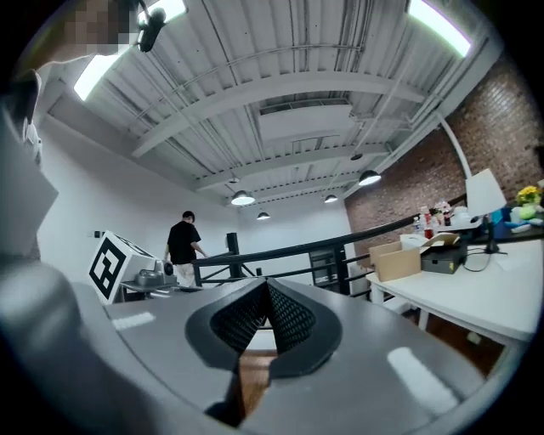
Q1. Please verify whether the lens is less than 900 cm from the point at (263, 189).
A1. Yes.

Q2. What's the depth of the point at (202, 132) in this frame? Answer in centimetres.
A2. 188.3 cm.

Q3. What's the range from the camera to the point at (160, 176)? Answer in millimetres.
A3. 2096 mm.

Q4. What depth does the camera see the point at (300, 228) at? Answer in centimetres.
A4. 558.2 cm.

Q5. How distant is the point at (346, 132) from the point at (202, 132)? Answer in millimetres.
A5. 2968 mm.

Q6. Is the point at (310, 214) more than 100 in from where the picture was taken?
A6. Yes.

